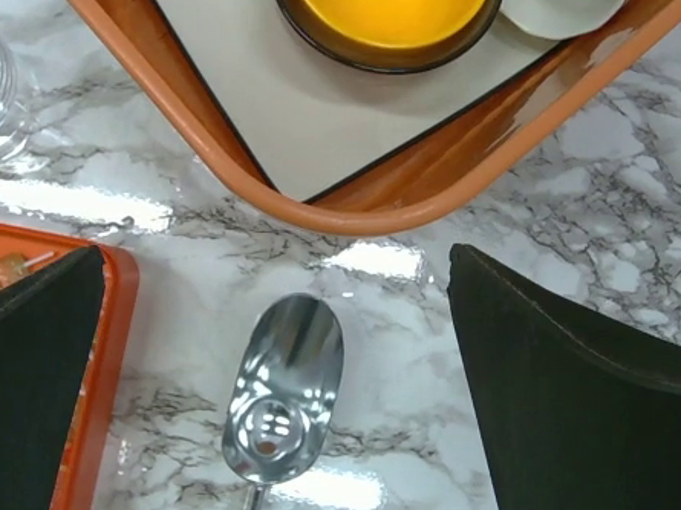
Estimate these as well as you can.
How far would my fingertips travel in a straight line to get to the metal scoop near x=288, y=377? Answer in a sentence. The distance from the fingertips to the metal scoop near x=288, y=377 is 19.8cm.
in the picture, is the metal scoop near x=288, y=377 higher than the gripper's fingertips No.
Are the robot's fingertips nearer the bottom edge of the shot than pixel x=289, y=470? No.
